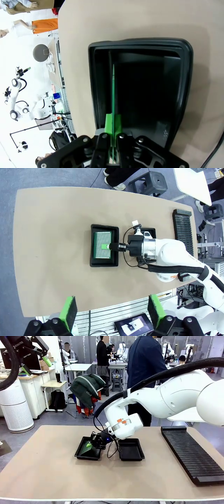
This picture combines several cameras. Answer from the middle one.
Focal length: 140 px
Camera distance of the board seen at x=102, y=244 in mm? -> 628 mm
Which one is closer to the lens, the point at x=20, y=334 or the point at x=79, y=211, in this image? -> the point at x=79, y=211
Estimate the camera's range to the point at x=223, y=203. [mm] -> 2771 mm
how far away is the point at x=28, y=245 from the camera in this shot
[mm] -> 511 mm
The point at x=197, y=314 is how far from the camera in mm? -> 674 mm
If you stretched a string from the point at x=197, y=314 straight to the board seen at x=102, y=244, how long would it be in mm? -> 725 mm
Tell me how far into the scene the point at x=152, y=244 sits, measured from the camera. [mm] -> 520 mm
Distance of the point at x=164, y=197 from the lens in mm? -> 1974 mm
